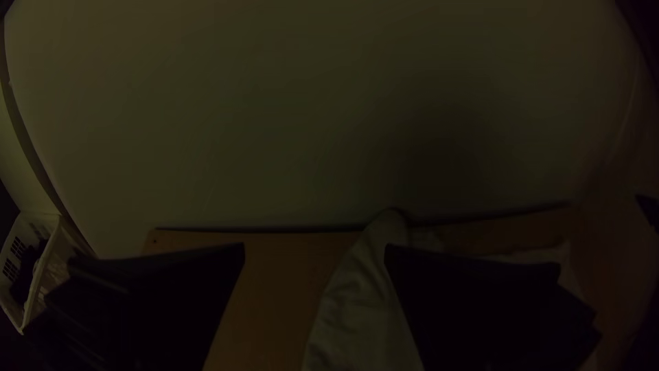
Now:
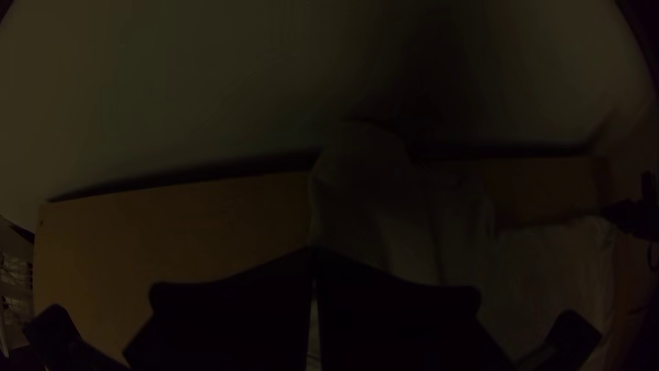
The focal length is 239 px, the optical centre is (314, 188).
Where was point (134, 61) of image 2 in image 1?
[289, 173]
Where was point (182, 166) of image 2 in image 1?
[287, 226]
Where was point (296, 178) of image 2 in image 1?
[349, 235]
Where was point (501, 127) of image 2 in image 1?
[457, 207]
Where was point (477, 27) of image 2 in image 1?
[428, 164]
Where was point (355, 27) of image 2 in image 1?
[377, 173]
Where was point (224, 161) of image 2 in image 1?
[311, 226]
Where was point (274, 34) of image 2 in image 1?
[349, 175]
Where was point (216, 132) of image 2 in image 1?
[314, 211]
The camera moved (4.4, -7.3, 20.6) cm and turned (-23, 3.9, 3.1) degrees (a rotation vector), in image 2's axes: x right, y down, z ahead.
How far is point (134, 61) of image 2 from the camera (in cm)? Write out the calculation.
In image 1: (289, 173)
Lens distortion: too large to triangulate
Depth by eye ≈ 9.4 cm
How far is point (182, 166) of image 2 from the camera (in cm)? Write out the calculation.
In image 1: (287, 226)
Lens distortion: too large to triangulate
Depth by eye ≈ 19.0 cm
